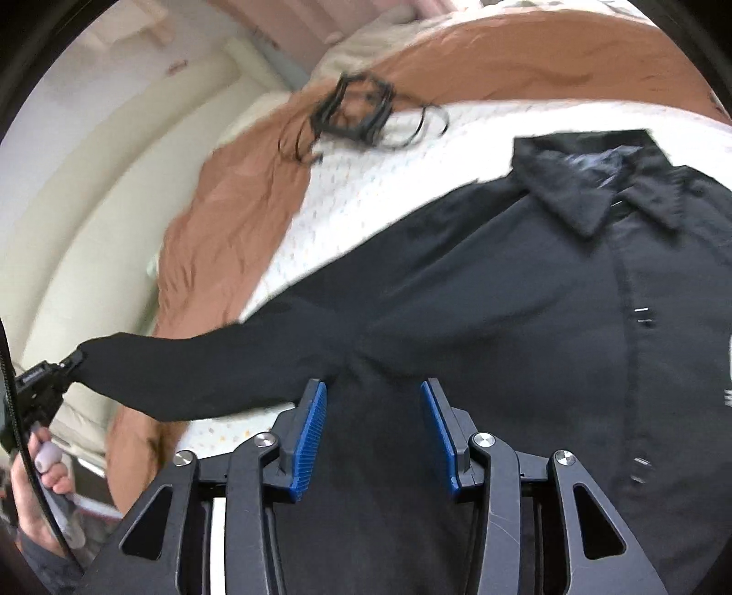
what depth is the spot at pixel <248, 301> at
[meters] about 0.373 meters
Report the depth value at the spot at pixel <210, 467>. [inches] about 2.6 inches
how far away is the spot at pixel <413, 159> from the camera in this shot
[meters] about 0.352 meters
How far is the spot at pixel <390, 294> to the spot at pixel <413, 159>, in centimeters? about 23.4 centimeters
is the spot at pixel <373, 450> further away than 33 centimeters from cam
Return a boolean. false
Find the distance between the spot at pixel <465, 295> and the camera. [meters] about 0.193 meters
